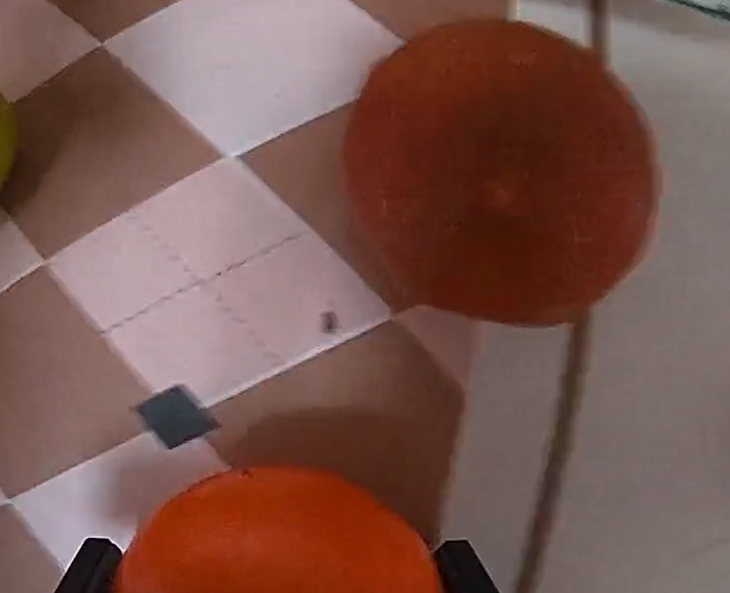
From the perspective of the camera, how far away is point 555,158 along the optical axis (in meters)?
0.079

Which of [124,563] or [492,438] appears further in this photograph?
[492,438]

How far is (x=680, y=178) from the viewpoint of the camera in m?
0.130

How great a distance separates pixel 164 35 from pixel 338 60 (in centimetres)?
4.4

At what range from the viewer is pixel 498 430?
0.404 ft

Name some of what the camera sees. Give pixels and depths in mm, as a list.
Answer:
- dark orange (498,173): 79 mm

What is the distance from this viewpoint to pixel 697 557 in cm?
11.8

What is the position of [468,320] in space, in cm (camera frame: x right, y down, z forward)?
(2.2, 0.5, 12.6)

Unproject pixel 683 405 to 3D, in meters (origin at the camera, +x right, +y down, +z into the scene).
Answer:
(0.072, 0.021, 0.123)

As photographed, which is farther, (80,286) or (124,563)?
(80,286)

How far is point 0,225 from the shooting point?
132 mm

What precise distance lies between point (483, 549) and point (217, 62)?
0.410 ft

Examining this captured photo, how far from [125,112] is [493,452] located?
114 millimetres

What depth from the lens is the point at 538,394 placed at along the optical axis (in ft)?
0.407

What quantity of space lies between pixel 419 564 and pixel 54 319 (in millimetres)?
97

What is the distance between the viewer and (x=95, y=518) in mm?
122

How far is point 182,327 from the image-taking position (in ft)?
0.418
